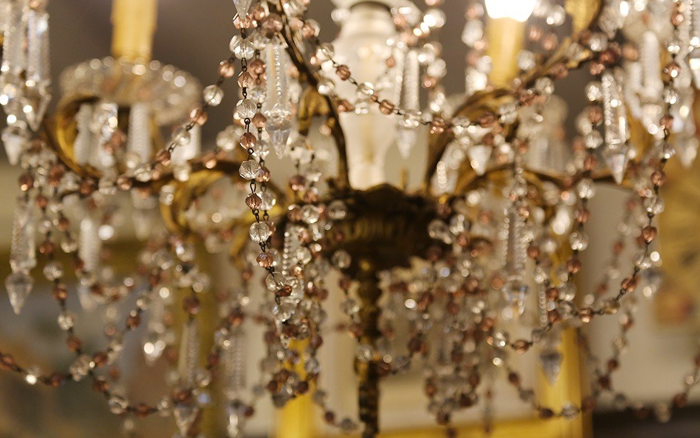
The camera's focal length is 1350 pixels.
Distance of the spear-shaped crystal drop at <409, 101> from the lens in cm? Depth: 97.5 cm.
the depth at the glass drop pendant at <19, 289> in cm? It's 83.7 cm away.
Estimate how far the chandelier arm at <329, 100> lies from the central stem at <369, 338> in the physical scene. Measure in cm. Looks like 18.1 cm.
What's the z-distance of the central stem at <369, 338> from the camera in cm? Around 90.6 cm.
